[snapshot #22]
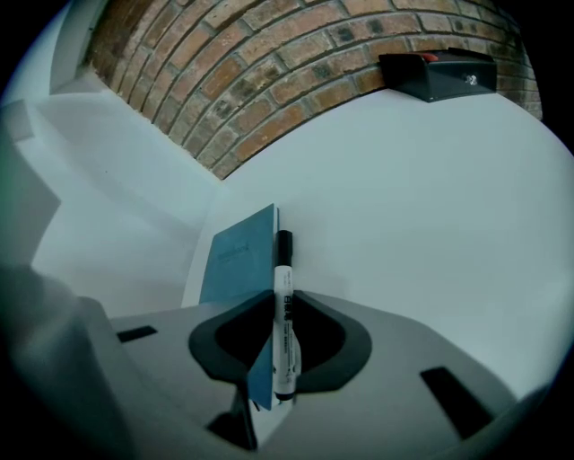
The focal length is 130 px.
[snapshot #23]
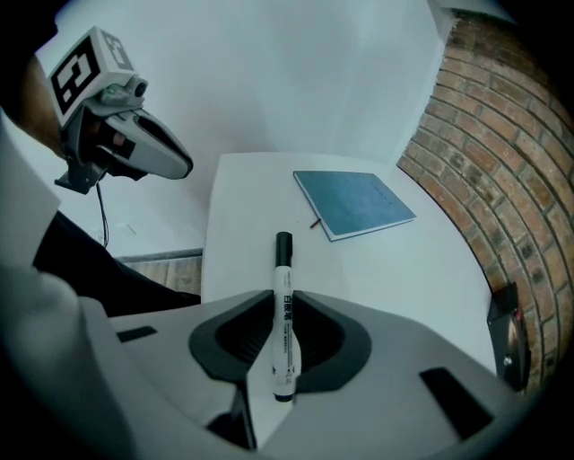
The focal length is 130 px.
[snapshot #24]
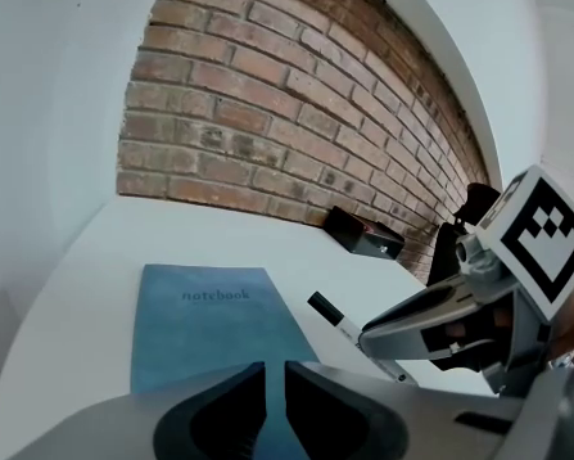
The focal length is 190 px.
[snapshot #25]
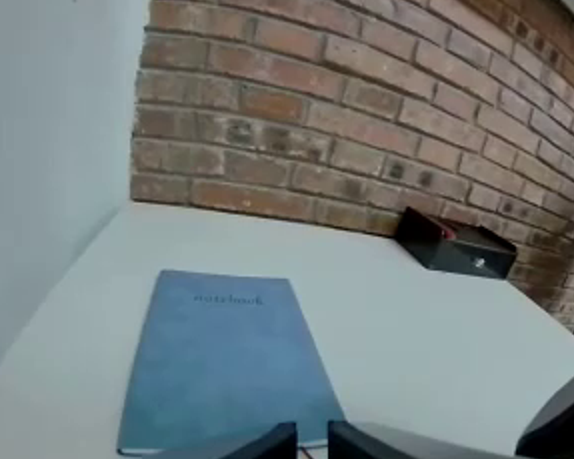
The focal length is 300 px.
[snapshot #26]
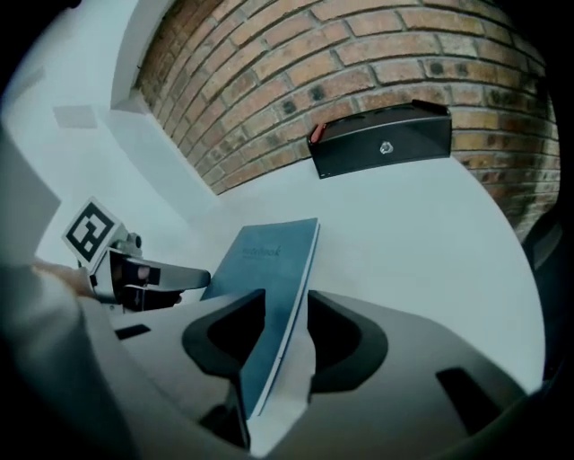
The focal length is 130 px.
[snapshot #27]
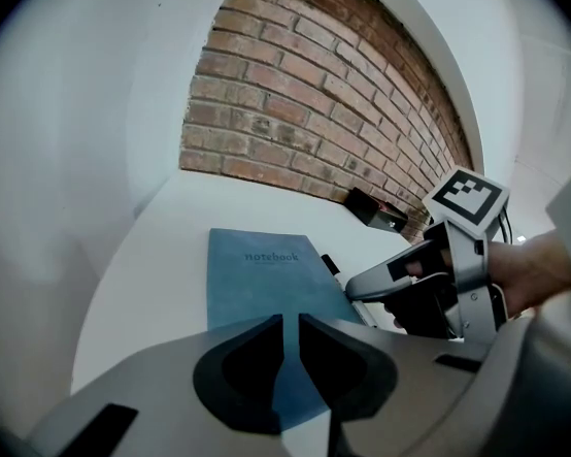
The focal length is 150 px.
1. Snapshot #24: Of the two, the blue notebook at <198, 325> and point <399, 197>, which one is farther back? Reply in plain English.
From the camera's viewpoint, the farther of the blue notebook at <198, 325> and point <399, 197> is point <399, 197>.
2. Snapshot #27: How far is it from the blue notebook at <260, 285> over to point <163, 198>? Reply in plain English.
The straight-line distance between the blue notebook at <260, 285> and point <163, 198> is 0.225 m.
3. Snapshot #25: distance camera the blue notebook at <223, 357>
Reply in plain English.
Relative to the camera, the blue notebook at <223, 357> sits at a depth of 0.223 m.
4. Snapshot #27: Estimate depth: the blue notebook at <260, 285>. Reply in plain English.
The blue notebook at <260, 285> is at a depth of 0.150 m.
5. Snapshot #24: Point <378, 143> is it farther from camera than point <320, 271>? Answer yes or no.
Yes
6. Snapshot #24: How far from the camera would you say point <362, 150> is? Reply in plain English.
The camera sees point <362, 150> at a depth of 0.554 m.
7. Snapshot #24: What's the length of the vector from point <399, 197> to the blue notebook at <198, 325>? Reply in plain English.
The distance of point <399, 197> from the blue notebook at <198, 325> is about 0.805 m.
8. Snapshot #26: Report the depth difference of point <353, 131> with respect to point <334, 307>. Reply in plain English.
Point <353, 131> is farther from the camera than point <334, 307> by 0.096 m.
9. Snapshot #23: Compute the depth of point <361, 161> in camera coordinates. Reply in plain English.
Point <361, 161> appears at a camera distance of 0.363 m.
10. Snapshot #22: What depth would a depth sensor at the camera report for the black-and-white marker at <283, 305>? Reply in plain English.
In camera coordinates, the black-and-white marker at <283, 305> has a depth of 0.109 m.
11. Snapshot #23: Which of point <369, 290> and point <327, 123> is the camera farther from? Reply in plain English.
Checking point <369, 290> against point <327, 123>, the farther from the camera turns out to be point <327, 123>.
